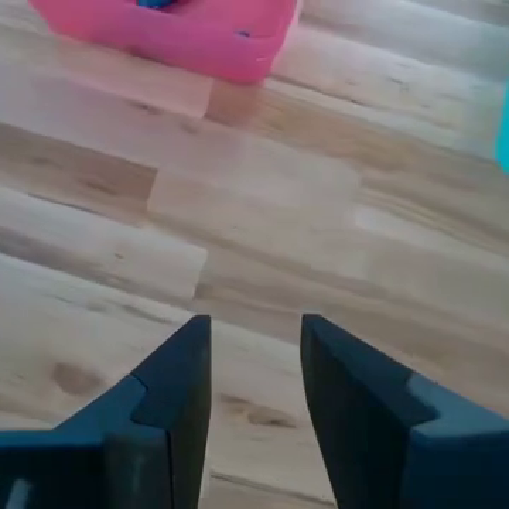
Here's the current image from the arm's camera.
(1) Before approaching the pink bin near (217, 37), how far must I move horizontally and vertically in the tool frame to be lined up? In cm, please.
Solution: 1.2 centimetres left, 8.2 centimetres up
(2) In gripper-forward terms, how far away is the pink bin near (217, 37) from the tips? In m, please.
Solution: 0.208 metres
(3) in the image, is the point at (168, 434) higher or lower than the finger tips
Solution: lower
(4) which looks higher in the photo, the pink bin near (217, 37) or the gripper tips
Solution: the pink bin near (217, 37)
